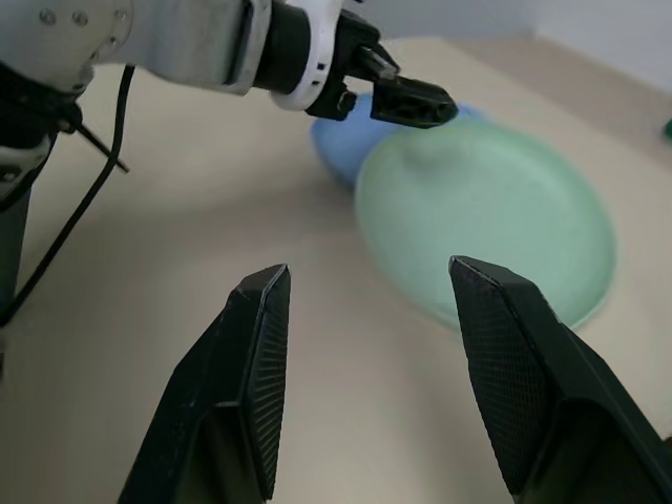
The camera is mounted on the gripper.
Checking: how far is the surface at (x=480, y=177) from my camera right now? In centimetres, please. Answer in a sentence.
The surface at (x=480, y=177) is at a depth of 34.0 centimetres.
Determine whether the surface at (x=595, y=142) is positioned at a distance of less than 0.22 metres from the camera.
no
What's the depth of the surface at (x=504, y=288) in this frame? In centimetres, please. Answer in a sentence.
The estimated depth of the surface at (x=504, y=288) from the camera is 7.5 centimetres.
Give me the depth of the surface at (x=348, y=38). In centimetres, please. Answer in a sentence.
From the lens, the surface at (x=348, y=38) is about 23.7 centimetres away.
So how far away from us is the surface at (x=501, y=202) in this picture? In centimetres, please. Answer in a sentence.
The surface at (x=501, y=202) is at a depth of 33.5 centimetres.
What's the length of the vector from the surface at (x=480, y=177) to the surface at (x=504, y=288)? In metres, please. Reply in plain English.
Straight-line distance, the surface at (x=480, y=177) to the surface at (x=504, y=288): 0.288 metres.
